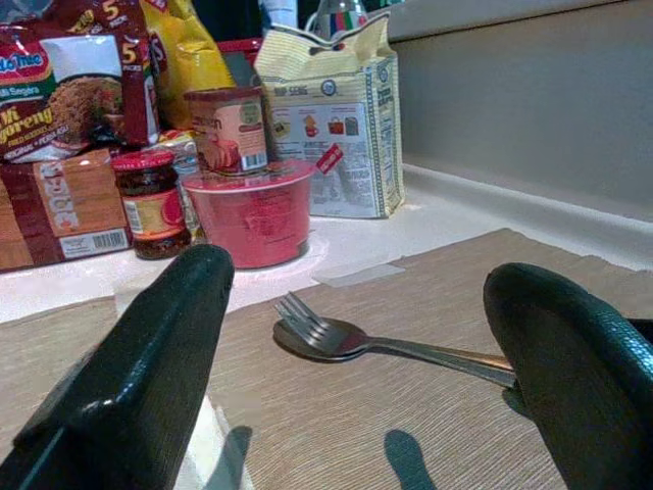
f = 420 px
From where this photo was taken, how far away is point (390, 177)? 50.1 cm
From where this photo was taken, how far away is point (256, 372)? 25.6 cm
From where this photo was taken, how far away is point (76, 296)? 37.5 cm
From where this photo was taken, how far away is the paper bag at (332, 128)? 45.6 cm
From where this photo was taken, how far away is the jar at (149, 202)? 41.7 cm
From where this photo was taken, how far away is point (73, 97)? 39.9 cm
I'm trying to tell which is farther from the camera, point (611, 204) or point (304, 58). point (304, 58)
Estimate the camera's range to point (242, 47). 51.6 cm
